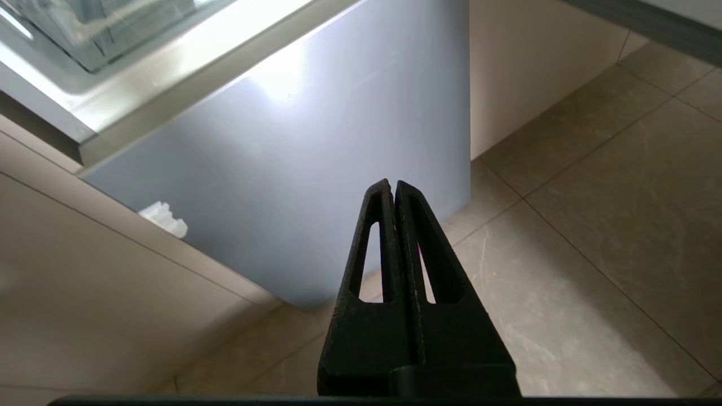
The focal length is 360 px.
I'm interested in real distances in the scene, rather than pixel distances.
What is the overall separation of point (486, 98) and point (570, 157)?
439 mm

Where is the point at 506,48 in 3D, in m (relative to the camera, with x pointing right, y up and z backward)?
(0.319, 0.340, -0.804)

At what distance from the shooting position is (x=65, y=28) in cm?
43.0

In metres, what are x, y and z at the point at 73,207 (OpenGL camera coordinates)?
(-0.460, -0.009, -0.578)

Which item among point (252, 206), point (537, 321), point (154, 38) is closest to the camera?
point (154, 38)

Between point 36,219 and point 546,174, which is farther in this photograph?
point 546,174

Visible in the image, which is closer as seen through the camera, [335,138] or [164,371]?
[335,138]

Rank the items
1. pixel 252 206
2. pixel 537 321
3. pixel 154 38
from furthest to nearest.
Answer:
pixel 537 321
pixel 252 206
pixel 154 38

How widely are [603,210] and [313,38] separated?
3.194 feet

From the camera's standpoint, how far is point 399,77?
0.616 m

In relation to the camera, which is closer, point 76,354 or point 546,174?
point 76,354

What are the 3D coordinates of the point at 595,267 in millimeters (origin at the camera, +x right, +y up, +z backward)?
(633, -175, -979)

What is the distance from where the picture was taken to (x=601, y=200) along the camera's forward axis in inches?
41.69

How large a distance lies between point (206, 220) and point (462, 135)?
1.886 ft

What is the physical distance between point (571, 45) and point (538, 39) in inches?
6.66

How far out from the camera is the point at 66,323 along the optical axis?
0.736 m

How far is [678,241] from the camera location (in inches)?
37.65

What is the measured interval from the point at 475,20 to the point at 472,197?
597 millimetres

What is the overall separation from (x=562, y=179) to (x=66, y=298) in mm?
1283

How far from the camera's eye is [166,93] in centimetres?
49.6

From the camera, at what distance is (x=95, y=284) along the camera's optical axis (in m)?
0.707

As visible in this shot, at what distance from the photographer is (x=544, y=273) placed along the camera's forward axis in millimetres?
1006

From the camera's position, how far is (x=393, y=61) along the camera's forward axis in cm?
58.6
